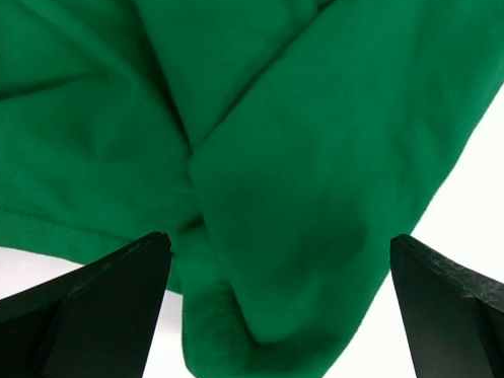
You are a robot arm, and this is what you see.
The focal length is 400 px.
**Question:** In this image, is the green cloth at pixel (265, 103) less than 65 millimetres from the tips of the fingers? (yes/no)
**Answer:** yes

